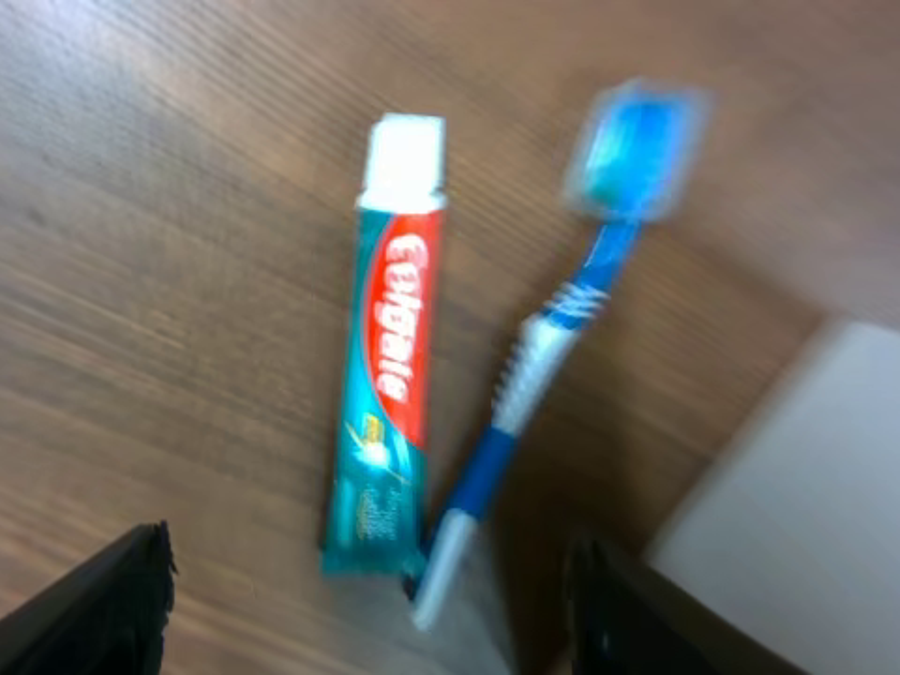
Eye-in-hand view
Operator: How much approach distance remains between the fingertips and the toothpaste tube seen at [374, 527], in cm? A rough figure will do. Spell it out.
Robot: Eight centimetres
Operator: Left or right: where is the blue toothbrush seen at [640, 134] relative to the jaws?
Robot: Right
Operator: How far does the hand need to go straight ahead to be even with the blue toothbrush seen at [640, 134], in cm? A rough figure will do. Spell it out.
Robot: Ten centimetres
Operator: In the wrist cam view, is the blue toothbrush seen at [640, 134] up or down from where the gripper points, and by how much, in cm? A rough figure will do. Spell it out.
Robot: Up five centimetres
